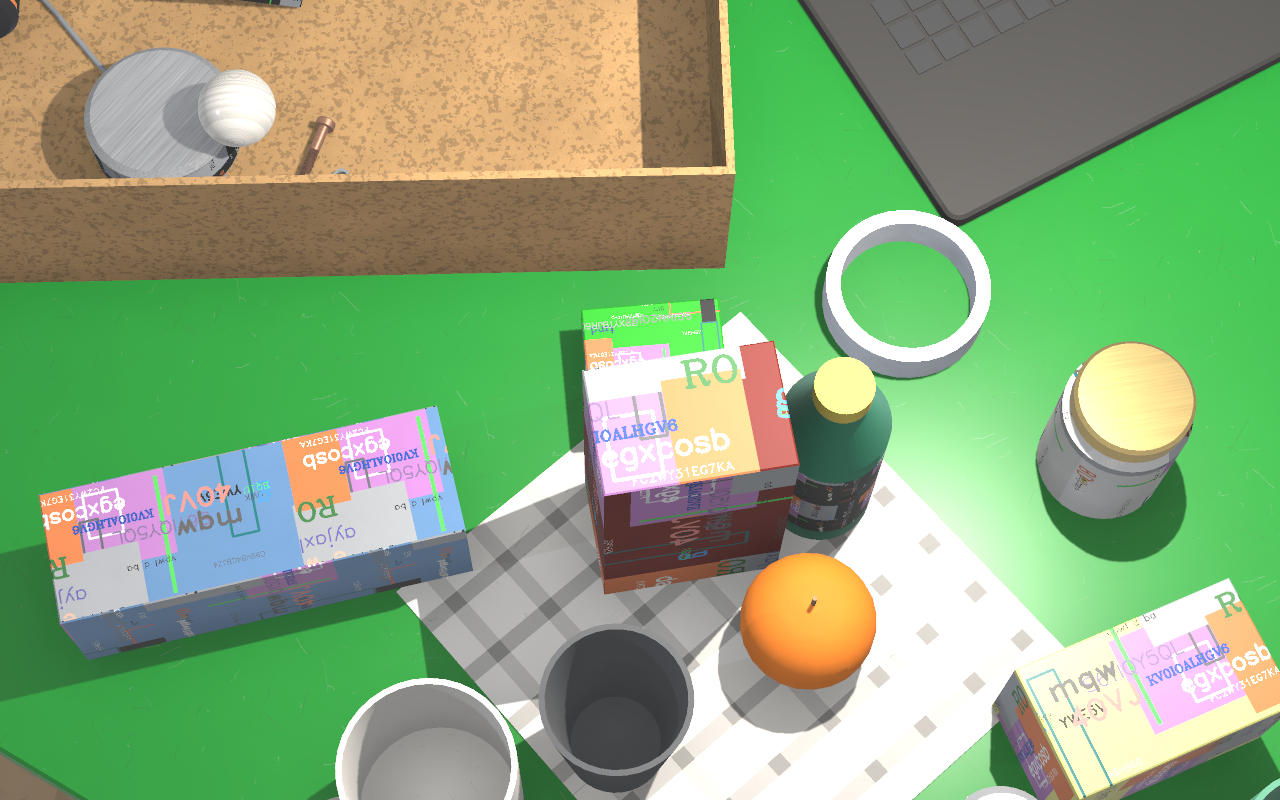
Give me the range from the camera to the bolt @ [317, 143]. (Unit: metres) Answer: 1.36m
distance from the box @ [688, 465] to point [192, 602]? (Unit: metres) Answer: 0.28m
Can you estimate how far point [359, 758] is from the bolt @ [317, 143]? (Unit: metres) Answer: 0.37m
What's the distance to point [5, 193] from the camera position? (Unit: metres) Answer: 1.23m
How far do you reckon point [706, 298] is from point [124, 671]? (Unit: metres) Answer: 0.38m
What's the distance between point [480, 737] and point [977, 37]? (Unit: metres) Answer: 0.50m
